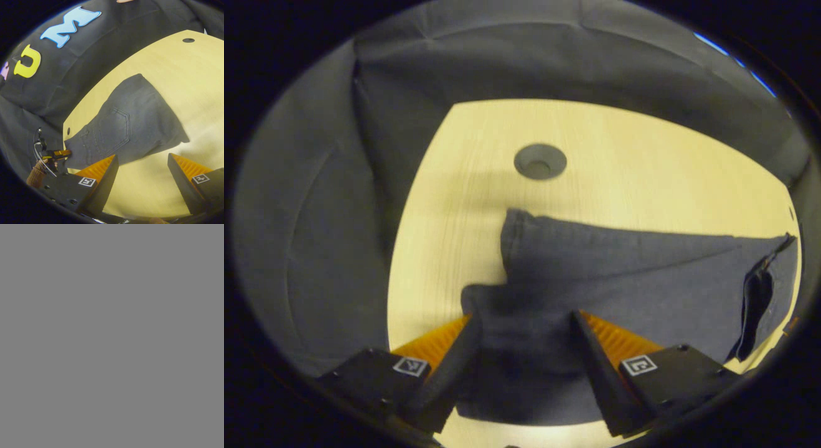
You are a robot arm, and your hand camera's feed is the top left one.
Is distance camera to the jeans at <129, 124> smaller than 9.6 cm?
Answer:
no
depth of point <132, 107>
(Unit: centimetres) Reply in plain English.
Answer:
Point <132, 107> appears at a camera distance of 23.6 cm.
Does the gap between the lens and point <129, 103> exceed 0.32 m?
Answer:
no
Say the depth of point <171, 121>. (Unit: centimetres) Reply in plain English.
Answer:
Along the camera's viewing axis, point <171, 121> is 17.1 cm out.
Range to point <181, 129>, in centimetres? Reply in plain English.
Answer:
Point <181, 129> appears at a camera distance of 15.5 cm.
